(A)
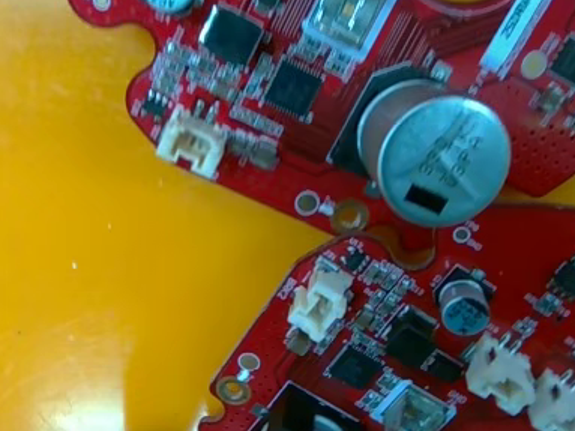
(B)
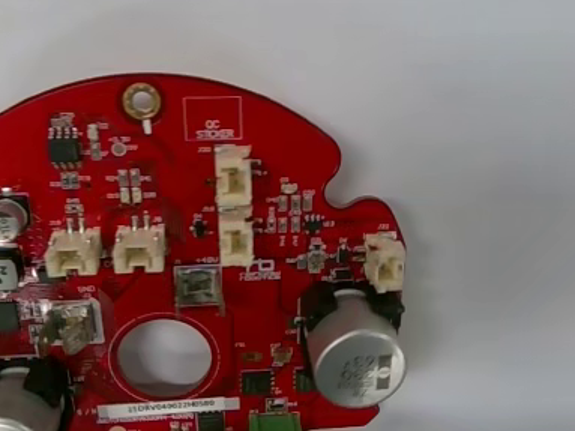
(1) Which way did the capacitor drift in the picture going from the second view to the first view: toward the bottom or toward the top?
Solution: toward the top
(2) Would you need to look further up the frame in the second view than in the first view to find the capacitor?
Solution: no
